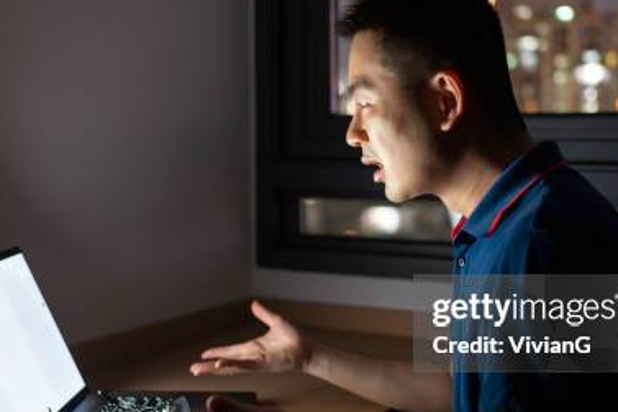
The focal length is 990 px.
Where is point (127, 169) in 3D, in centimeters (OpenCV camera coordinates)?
(-38, -8, 207)

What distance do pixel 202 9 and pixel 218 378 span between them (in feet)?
2.96

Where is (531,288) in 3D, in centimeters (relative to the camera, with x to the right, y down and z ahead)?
(26, 10, 114)

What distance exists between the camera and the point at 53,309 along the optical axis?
1865mm

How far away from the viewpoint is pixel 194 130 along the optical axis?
7.49 feet

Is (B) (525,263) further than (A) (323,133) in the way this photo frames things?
No

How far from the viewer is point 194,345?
2.15 m

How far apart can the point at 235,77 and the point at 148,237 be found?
0.50 meters

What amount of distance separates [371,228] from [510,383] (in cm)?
134

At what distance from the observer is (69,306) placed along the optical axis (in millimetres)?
1913

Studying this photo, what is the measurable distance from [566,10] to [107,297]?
51.2 inches

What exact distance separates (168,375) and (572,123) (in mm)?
1024

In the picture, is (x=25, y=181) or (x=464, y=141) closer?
(x=464, y=141)

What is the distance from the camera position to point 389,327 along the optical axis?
2.31 metres

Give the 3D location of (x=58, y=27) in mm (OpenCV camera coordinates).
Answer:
(-473, -337, 1867)

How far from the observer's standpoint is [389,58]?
141 centimetres

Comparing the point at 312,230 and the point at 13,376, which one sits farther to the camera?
the point at 312,230

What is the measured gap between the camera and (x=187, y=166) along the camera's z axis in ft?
7.44

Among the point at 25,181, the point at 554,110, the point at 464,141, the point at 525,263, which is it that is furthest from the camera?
the point at 554,110

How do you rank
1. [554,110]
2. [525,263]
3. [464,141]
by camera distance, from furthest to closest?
[554,110] → [464,141] → [525,263]

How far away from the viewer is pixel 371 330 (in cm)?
233

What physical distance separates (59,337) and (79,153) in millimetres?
421

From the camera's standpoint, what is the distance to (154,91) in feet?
7.03
